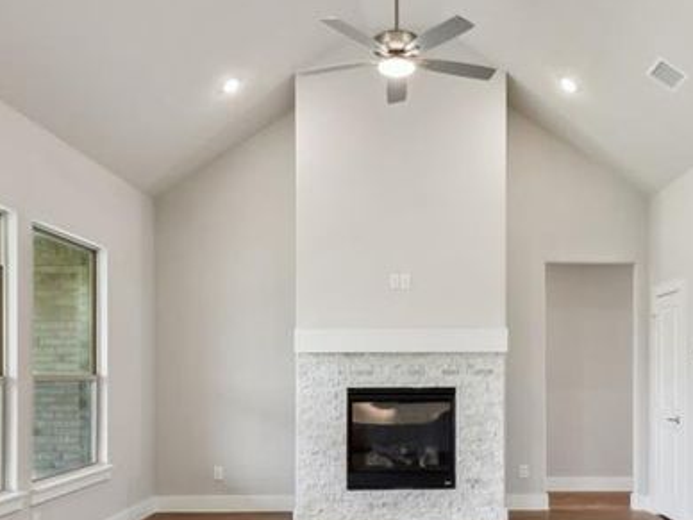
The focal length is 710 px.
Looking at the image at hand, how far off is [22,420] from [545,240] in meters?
4.47

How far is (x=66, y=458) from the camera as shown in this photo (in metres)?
5.08

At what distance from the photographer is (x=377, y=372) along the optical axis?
229 inches

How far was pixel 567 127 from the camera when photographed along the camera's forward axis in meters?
6.26

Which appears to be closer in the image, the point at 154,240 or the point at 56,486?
the point at 56,486

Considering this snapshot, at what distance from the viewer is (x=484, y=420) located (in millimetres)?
5678

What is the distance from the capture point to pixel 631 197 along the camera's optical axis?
6.47 metres

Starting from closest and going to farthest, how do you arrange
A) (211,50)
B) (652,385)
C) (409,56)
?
1. (409,56)
2. (211,50)
3. (652,385)

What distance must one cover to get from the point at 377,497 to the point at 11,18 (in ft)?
13.3

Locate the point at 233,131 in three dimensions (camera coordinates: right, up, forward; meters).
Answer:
(-0.95, 1.06, 6.45)

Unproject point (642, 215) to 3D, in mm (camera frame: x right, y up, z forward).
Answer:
(2726, 392, 6449)

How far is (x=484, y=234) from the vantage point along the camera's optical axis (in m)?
5.90

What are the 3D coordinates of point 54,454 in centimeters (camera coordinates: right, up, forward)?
(-197, -134, 488)

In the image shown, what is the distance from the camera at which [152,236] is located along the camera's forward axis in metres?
6.65

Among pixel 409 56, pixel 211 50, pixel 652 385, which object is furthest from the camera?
pixel 652 385

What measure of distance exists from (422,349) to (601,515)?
2145 millimetres

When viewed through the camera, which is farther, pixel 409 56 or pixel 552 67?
pixel 552 67

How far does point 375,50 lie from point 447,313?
2.49 meters

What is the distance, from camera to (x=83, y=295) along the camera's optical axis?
5.55 m

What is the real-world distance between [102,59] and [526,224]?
3751 millimetres

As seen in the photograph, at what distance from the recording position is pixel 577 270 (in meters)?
7.05

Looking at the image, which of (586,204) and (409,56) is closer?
(409,56)

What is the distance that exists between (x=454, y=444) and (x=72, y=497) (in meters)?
2.88
